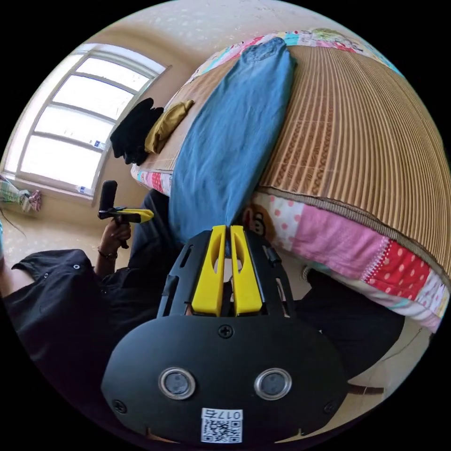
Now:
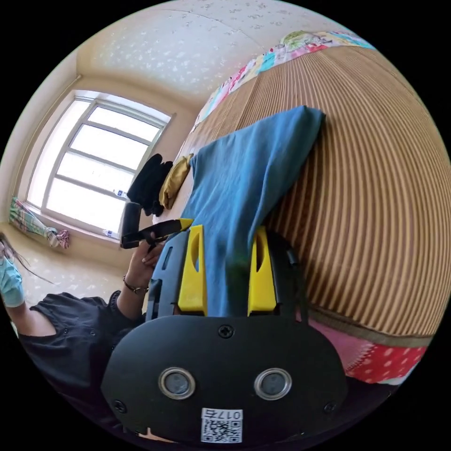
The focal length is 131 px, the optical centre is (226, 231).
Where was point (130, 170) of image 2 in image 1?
[111, 120]
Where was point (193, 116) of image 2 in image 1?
[190, 70]
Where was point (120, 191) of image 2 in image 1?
[98, 142]
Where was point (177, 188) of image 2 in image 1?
[170, 130]
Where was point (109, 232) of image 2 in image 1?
[82, 188]
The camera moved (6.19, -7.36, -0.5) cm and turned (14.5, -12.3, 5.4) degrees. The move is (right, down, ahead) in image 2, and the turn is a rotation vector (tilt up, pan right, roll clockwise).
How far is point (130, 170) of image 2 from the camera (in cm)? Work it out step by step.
Match in image 1: (111, 120)
Lens distortion: too large to triangulate
Depth ≈ 121.9 cm
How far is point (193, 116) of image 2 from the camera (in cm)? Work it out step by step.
Match in image 1: (190, 70)
Lens distortion: too large to triangulate
Depth ≈ 130.6 cm
